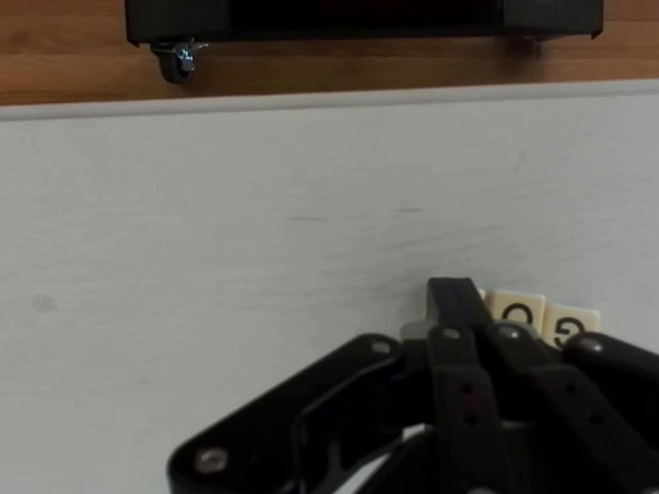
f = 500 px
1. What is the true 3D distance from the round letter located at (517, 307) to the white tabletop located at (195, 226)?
approx. 11.7 centimetres
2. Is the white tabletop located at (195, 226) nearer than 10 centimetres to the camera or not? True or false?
false
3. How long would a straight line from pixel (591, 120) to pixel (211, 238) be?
approx. 13.9 centimetres
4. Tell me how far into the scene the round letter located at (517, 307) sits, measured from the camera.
approx. 17.3 centimetres
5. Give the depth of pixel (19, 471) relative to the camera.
approx. 19.3 centimetres
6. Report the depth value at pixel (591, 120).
approx. 16.9 centimetres
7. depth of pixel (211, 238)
approx. 18.2 centimetres
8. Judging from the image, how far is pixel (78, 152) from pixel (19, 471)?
approx. 11.9 centimetres
